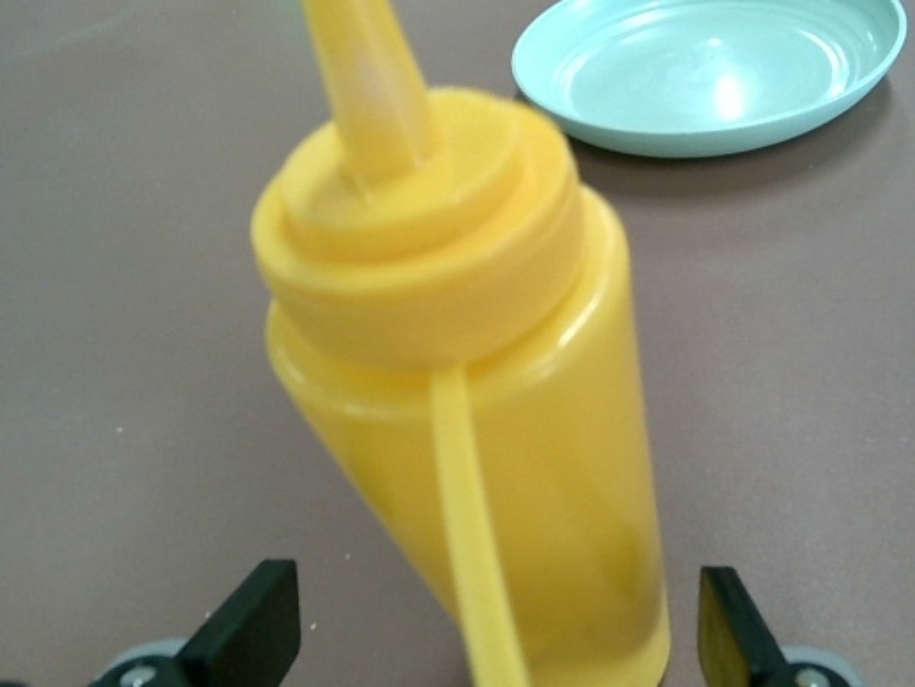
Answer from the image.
What's the spacing between the jaw tips and the mint-green plate @ (719, 53) in millimeters? Roughly is fine. Leave out the unit.
Answer: 319
Current distance from fingertips to the yellow bottle @ (430, 239) in millimeters? Roughly is fine. Leave out the unit.
Answer: 121
